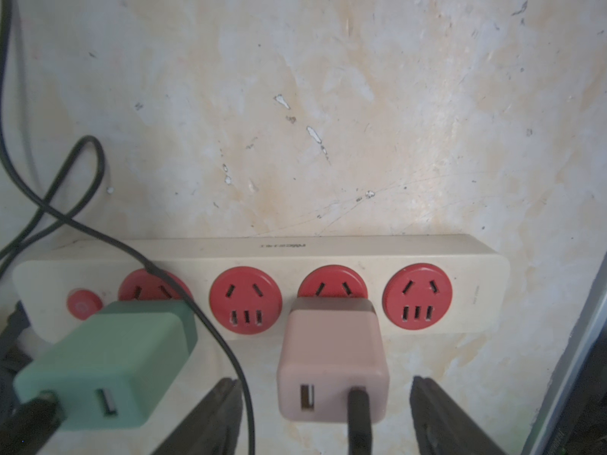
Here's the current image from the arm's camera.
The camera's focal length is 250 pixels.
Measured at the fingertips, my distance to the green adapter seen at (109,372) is 0.070 metres.
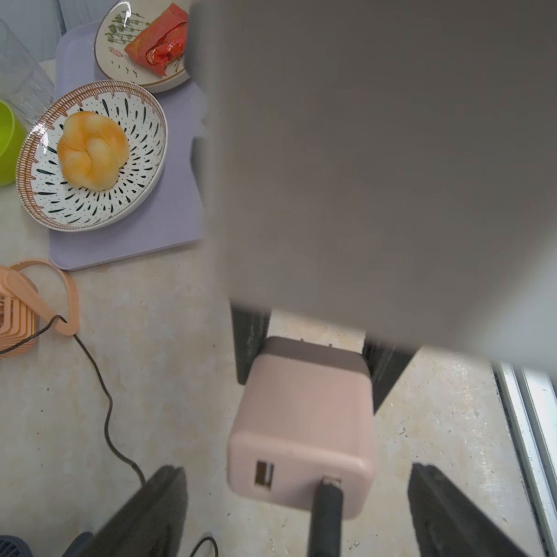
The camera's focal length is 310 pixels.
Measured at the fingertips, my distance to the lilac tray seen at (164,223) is 0.350 metres.
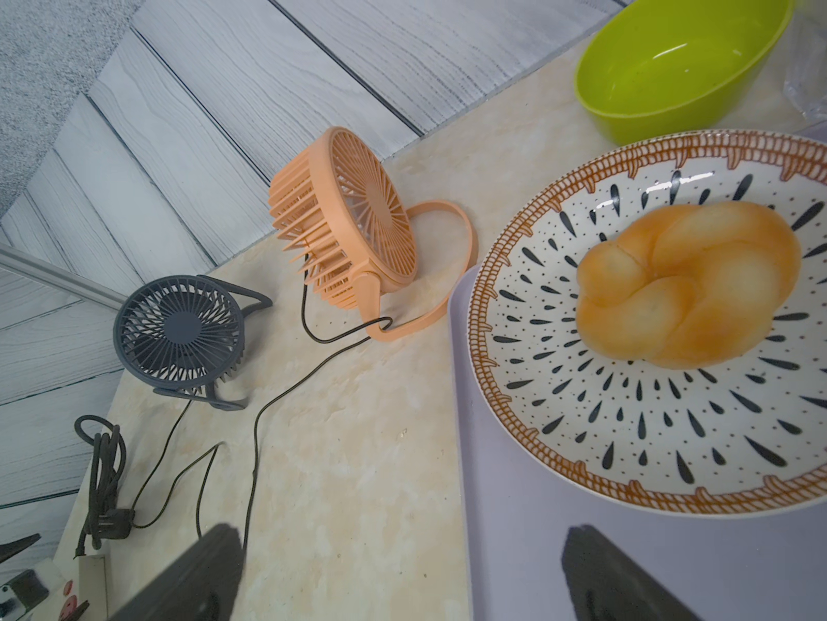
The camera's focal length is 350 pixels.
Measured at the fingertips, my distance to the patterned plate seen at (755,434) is 0.176 metres.
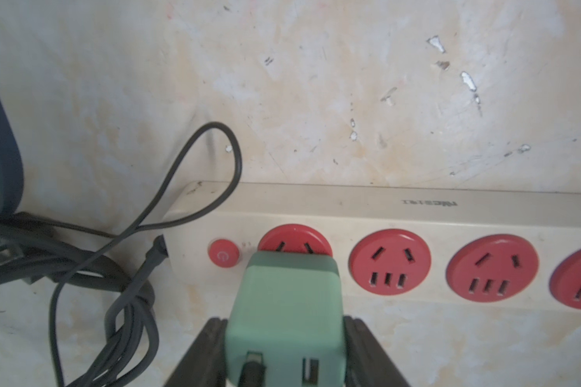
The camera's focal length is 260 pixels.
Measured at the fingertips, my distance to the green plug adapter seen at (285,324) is 0.015 metres.
